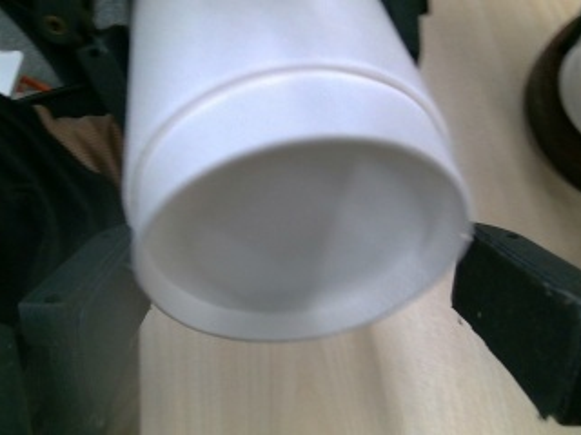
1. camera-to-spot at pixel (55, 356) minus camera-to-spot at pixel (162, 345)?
-11.5 centimetres
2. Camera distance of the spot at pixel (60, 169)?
26.2 centimetres
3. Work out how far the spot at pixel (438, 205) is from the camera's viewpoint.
7.5 centimetres
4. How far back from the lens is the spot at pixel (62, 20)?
10.1 centimetres
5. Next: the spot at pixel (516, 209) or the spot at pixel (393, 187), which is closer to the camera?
The spot at pixel (393, 187)
